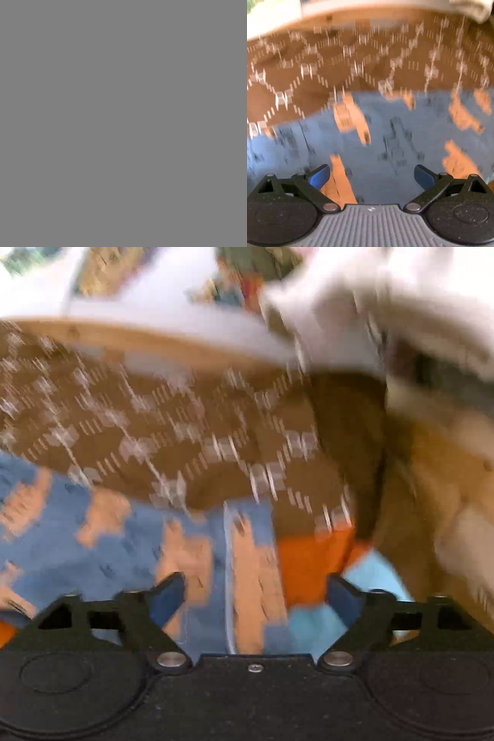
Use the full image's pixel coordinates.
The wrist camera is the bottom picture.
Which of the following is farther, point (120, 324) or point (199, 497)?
point (120, 324)

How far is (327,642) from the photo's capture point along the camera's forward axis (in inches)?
5.35

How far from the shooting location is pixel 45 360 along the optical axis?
0.395m

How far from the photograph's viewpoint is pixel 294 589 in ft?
0.597

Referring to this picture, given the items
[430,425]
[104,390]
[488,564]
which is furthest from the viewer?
[104,390]

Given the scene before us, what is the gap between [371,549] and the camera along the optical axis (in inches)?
7.21

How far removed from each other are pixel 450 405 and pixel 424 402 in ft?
0.205

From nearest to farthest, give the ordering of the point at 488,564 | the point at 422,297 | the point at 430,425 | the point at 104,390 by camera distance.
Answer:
the point at 422,297 < the point at 488,564 < the point at 430,425 < the point at 104,390

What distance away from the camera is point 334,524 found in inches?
8.57

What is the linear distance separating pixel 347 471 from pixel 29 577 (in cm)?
32.9

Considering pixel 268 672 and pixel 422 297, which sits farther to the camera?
pixel 422 297

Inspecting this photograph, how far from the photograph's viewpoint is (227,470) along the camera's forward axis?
276mm

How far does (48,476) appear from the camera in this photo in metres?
0.233

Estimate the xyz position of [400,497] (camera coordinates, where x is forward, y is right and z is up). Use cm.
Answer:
(25.5, 15.4, -0.2)

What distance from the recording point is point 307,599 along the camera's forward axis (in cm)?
17.2

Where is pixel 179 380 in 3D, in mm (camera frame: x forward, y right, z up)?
(453, -117, 196)

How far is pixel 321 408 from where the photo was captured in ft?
1.253

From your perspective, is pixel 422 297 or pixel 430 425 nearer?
pixel 422 297

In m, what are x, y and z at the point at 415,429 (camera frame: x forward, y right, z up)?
(0.400, 0.276, 0.110)

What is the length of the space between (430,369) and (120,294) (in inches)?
25.34

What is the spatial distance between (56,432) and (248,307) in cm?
47.0

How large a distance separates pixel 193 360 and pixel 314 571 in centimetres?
46.9

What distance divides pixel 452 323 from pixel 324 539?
224 millimetres
